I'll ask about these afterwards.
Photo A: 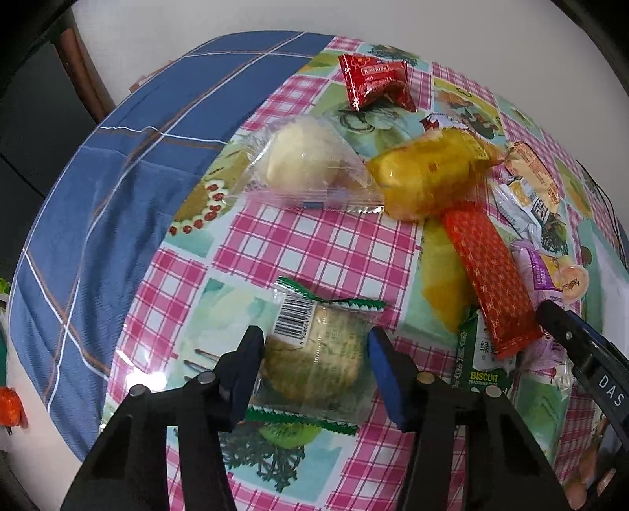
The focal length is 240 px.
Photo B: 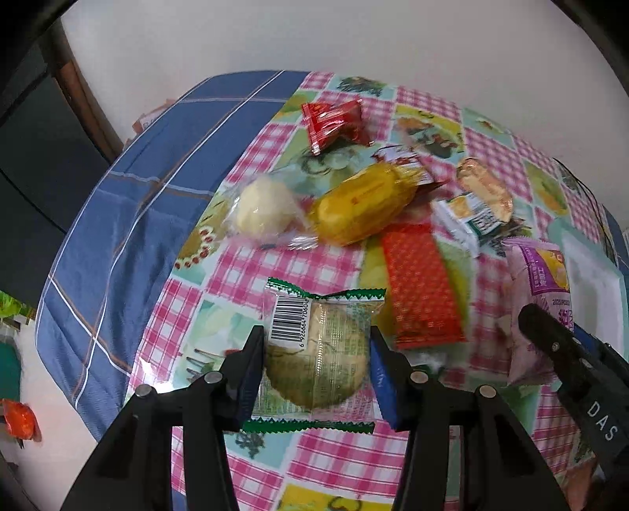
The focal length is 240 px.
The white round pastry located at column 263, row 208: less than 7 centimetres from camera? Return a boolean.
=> false
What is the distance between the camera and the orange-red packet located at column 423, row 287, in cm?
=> 17.2 centimetres
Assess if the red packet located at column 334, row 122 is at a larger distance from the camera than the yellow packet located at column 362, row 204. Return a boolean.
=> true
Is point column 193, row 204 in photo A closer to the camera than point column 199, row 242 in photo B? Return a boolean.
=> true
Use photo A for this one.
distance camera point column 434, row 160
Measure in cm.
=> 12.3 centimetres
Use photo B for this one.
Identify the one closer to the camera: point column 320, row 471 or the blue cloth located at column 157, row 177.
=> point column 320, row 471
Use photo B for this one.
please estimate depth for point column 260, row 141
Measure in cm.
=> 28.0 centimetres
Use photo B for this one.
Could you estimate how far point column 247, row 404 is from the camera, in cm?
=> 7.3 centimetres
